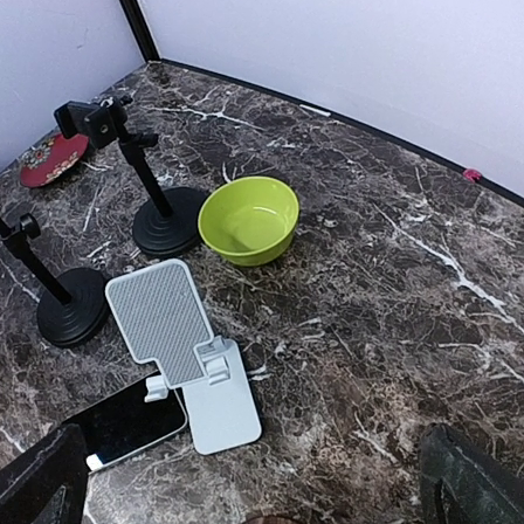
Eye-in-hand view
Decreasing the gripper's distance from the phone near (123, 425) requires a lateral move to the left.
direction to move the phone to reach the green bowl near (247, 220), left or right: right
